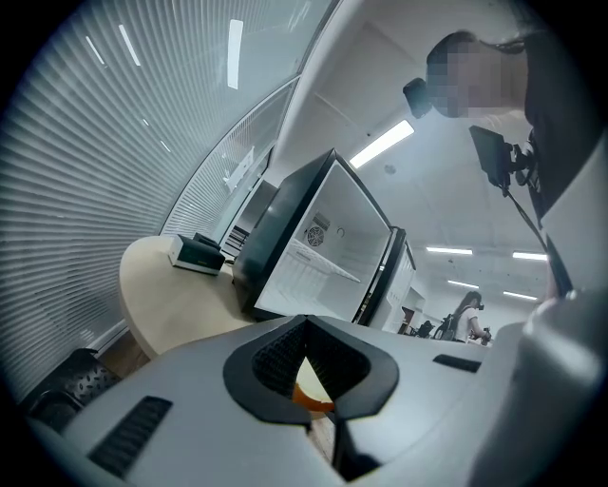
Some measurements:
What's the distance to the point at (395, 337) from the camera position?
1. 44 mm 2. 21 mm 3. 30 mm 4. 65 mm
4.

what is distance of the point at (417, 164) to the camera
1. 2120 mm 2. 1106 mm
1.

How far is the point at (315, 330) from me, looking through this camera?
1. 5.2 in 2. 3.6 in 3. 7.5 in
2.

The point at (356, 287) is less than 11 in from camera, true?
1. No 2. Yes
1.

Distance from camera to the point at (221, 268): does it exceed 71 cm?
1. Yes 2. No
2.

